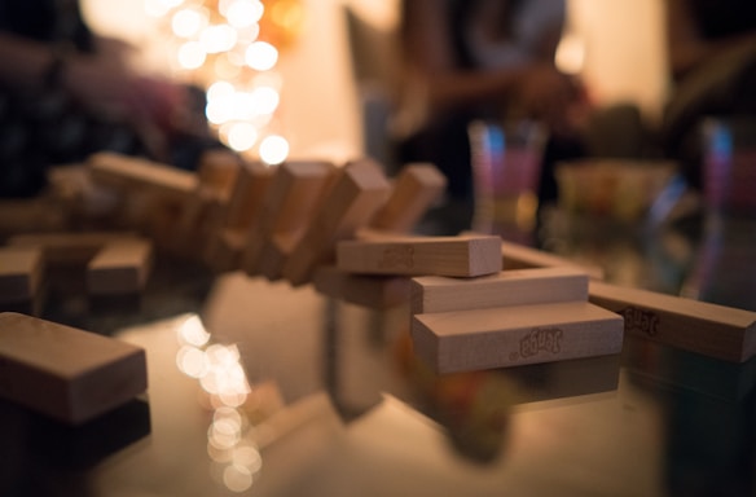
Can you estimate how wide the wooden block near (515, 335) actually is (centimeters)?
2.1 centimeters.
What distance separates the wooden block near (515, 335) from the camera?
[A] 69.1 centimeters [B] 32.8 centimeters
[B] 32.8 centimeters
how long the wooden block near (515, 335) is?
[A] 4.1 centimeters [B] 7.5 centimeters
[B] 7.5 centimeters
